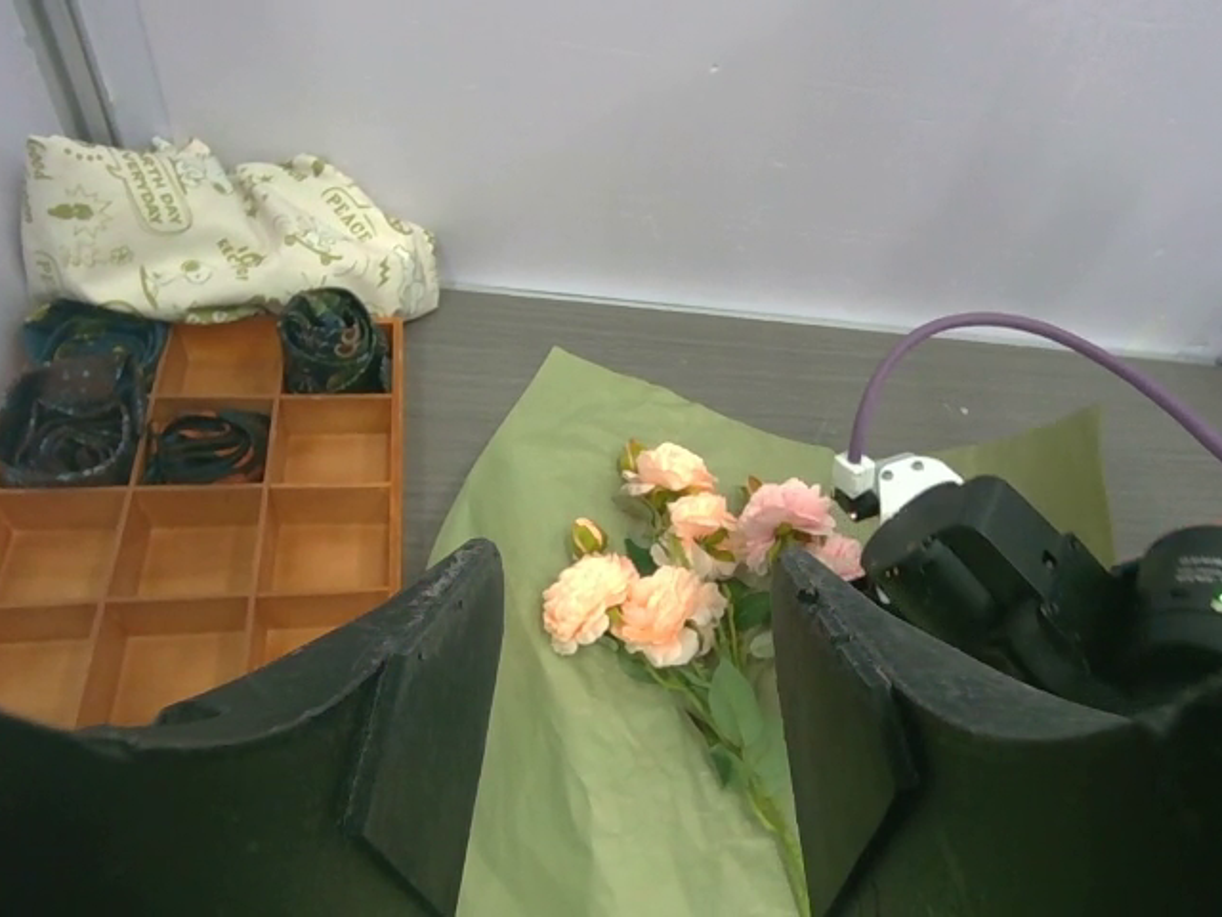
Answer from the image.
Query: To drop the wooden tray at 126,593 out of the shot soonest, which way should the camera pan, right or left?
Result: Right
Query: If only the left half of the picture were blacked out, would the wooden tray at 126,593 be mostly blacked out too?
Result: Yes
